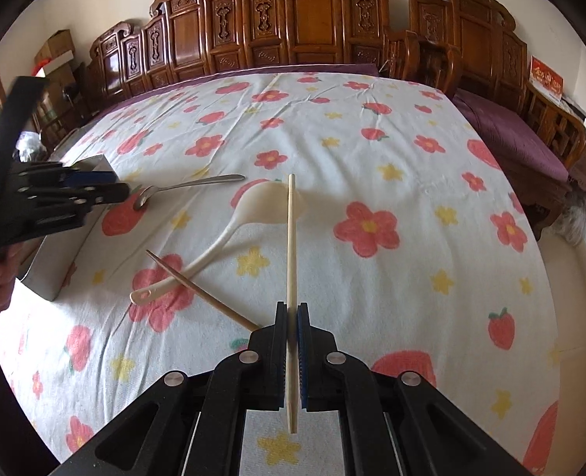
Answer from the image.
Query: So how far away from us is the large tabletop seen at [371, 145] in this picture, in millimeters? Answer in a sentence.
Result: That's 267 mm.
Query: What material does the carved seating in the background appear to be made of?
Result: It appears to be made of wood.
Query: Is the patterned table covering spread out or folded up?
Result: The table covering is spread out.
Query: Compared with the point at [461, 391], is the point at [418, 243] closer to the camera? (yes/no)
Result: No
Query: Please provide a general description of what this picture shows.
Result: The picture shows several utensils and thin sticks on or above a table with a floral and strawberry-patterned covering, with dark robotic gripper parts in the foreground and carved seating behind.
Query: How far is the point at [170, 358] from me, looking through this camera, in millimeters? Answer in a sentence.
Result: The point at [170, 358] sits about 140 mm away.
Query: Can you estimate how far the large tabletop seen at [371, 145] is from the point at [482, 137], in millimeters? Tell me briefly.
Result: Close to 551 mm.
